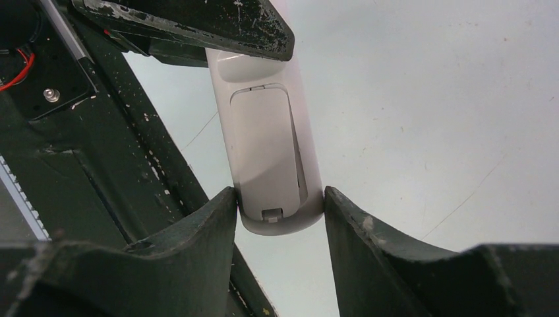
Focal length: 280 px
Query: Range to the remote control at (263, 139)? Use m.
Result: 0.134 m from the camera.
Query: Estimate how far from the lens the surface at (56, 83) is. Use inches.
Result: About 11.5 in.
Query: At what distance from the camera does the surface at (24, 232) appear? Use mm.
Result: Somewhere near 278 mm.
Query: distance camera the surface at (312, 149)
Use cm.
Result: Estimated at 13.9 cm.
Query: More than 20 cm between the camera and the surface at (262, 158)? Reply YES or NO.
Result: NO.
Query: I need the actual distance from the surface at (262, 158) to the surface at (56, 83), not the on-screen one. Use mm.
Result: approx 288 mm
